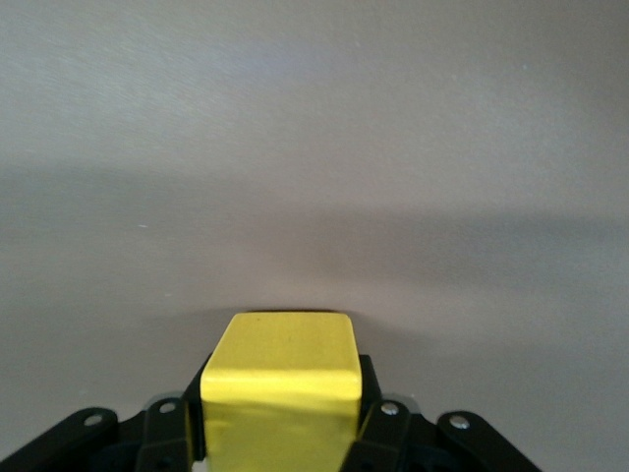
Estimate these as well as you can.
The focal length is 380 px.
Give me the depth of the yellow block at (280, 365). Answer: It's about 12 centimeters away.
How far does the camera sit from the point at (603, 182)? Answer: That's 15 centimeters.
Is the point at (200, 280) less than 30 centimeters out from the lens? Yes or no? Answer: yes
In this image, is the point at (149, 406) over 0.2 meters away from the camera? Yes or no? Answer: no
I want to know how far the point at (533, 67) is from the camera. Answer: Somewhere near 15 centimeters.
